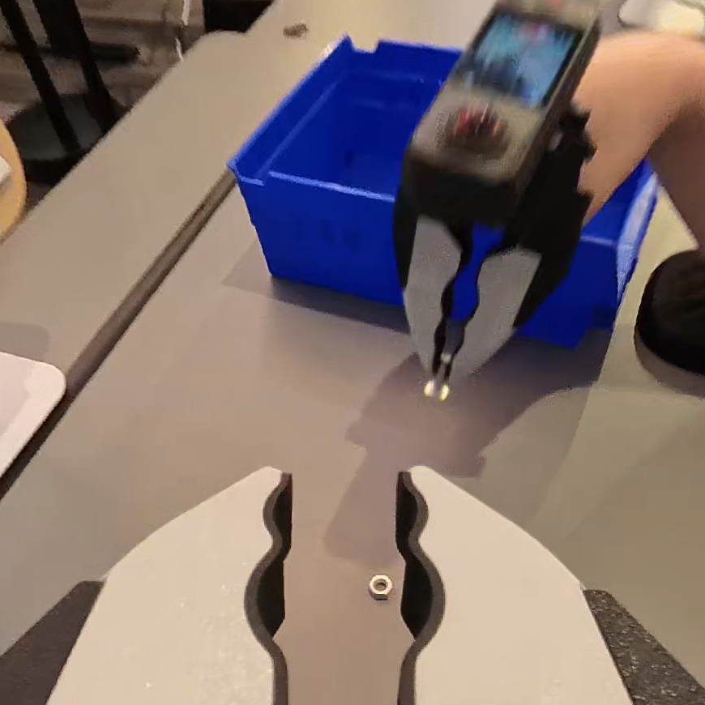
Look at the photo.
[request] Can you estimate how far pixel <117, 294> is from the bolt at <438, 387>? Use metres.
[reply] 0.320
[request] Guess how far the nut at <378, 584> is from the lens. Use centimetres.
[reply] 38.0
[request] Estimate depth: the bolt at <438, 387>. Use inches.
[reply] 16.3
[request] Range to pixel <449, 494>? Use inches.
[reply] 4.5
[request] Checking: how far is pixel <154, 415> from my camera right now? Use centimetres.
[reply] 49.1
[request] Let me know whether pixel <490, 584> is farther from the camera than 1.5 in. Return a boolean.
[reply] True
